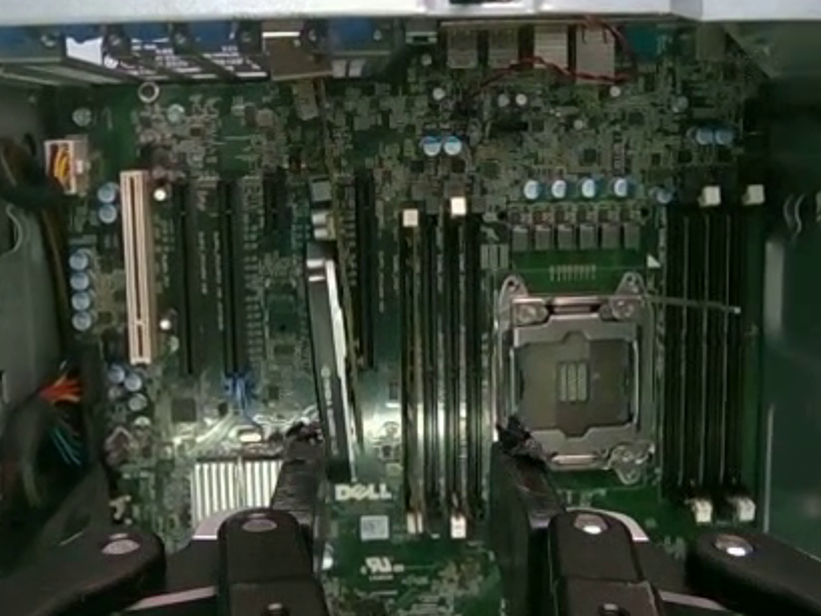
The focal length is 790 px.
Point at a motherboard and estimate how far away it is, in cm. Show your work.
Location: (460, 239)
Edges: (106, 361), (752, 339)
Span in the image = √((752 - 106)² + (361 - 339)²) = 646 px
Physical span ≈ 30.2 cm
Distance from the camera = focal length × physical span / span in the image = 790 × 30.2 / 646 = 36.9 cm
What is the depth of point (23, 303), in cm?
32.8
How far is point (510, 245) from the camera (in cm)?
36.4
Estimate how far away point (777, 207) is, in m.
0.360
